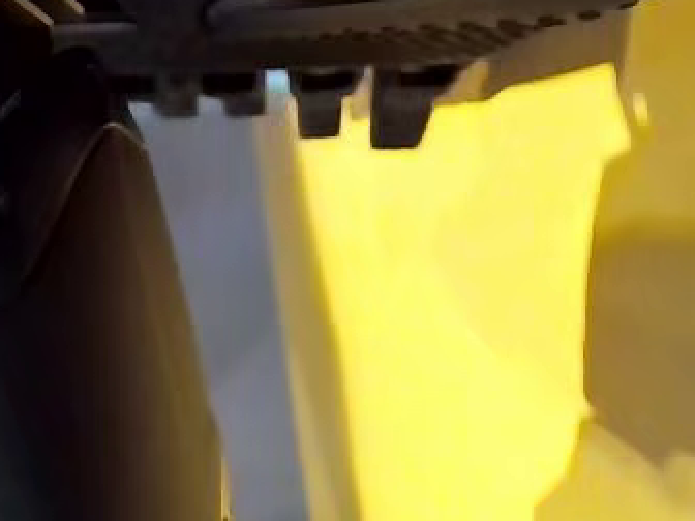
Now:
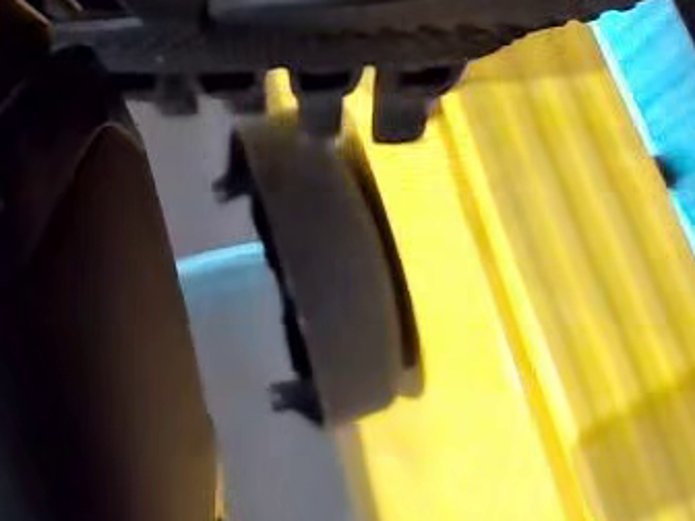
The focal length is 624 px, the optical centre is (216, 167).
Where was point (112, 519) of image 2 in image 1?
on the gripper
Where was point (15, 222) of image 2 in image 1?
on the gripper
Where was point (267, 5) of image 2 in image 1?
on the gripper
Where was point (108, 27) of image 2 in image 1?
on the gripper
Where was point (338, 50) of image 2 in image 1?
on the gripper
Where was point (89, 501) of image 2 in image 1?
on the gripper
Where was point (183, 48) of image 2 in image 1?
on the gripper
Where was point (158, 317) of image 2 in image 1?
on the gripper
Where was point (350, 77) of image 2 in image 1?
on the gripper
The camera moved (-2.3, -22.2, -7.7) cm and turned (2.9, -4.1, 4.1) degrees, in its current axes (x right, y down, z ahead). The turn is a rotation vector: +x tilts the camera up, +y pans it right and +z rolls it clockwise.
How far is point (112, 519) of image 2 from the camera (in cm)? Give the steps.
In image 1: it moves with the camera, so can't triangulate
Depth by eye ≈ 6.3 cm
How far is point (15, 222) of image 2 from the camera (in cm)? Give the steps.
In image 1: it moves with the camera, so can't triangulate
Depth by eye ≈ 5.1 cm
